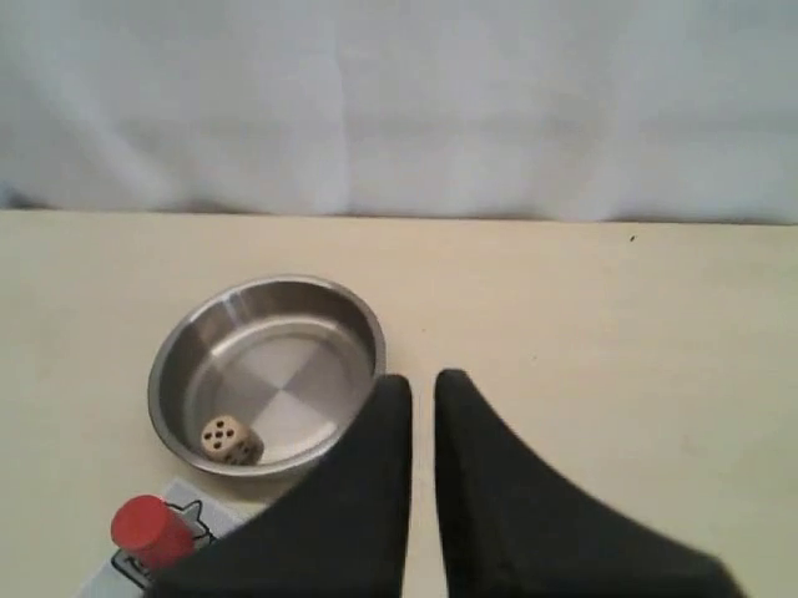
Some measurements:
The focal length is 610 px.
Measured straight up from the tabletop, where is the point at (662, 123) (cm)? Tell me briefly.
Its height is 11.3 cm.
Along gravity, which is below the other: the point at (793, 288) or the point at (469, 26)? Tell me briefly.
It's the point at (793, 288).
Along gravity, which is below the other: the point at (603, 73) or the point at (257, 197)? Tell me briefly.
The point at (257, 197) is lower.
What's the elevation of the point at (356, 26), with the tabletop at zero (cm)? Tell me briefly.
Its height is 20.4 cm.
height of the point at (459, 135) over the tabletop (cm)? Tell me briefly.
Its height is 9.9 cm.
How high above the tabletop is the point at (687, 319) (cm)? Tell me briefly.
It's 0.0 cm up.
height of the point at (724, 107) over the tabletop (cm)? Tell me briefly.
It's 12.8 cm up.
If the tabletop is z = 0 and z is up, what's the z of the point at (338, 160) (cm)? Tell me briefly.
It's 6.9 cm up.
